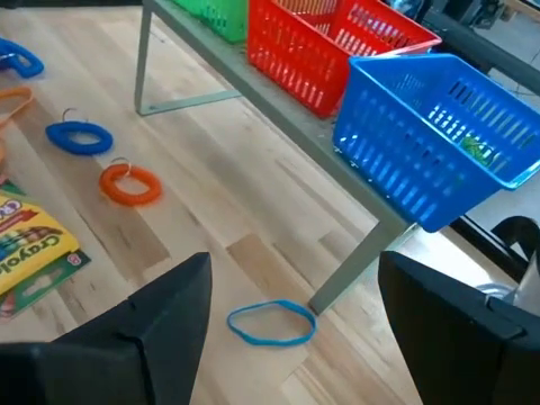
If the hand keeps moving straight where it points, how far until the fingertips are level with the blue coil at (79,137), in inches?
11.0 inches in the pointing direction.

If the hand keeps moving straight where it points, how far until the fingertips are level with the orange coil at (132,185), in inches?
9.6 inches in the pointing direction.

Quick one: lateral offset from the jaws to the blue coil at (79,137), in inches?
I'd say 8.2 inches left.

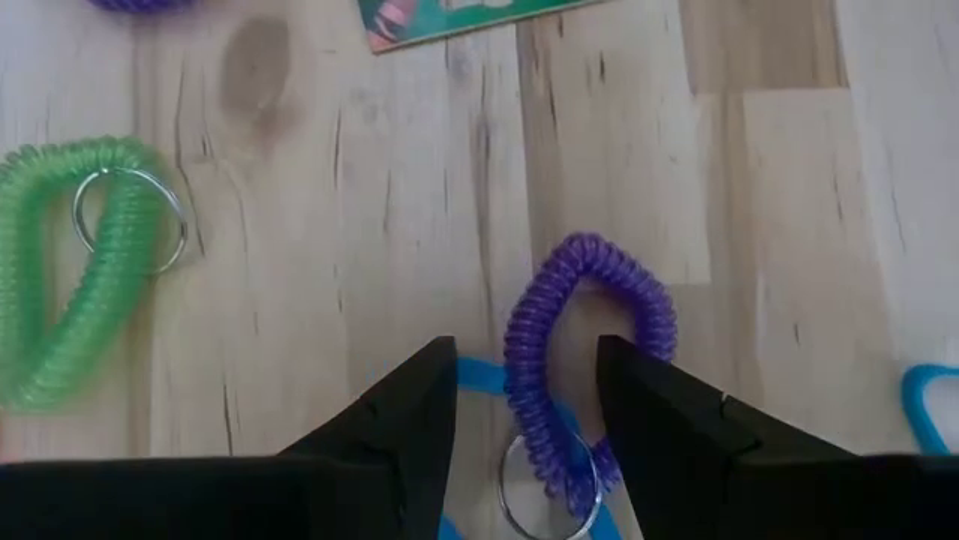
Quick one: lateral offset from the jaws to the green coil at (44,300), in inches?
I'd say 4.4 inches left.

